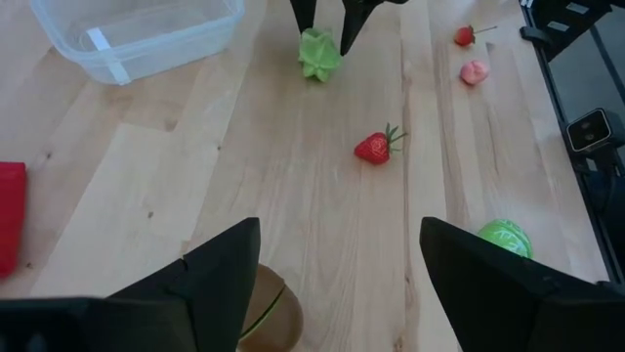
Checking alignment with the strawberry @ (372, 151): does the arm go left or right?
right

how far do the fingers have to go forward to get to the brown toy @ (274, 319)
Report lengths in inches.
approx. 2.5 in

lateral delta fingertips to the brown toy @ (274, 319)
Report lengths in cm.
left: 3.6 cm

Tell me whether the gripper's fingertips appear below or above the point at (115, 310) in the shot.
above

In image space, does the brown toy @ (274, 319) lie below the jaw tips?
yes

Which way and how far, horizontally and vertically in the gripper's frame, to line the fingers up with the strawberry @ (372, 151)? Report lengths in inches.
right: 1.8 in; down: 1.0 in

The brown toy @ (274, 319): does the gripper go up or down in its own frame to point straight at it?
down

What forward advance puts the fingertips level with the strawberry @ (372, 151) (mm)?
approx. 207 mm

